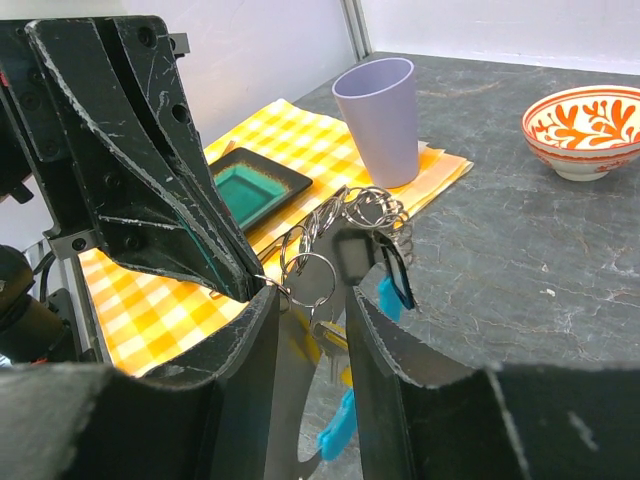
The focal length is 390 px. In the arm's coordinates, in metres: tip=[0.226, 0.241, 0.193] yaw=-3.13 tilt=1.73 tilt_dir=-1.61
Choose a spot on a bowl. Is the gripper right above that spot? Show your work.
Bowl: at (583, 130)
Spot straight below the gripper: (395, 465)
Offset right in the picture ≈ 0.251 m
Offset up in the picture ≈ 0.281 m
Picture right, in the arm's axes = (cos(yaw), sin(yaw)) = (cos(-3.13), sin(-3.13)) = (-1.000, -0.012)
Picture up, in the arm's axes = (-sin(yaw), cos(yaw)) = (0.012, -1.000)
Move = offset right × picture right + offset up × picture up = 0.251 × (-1.000, -0.012) + 0.281 × (0.012, -1.000) = (-0.248, -0.284) m
Goal = tip + move = (0.226, 0.241) + (-0.248, -0.284) = (-0.022, -0.043) m
Distance to move = √((-0.248)² + (-0.284)²) = 0.377 m
Lined up (within 0.02 m)? 0.377 ≥ 0.02, so no
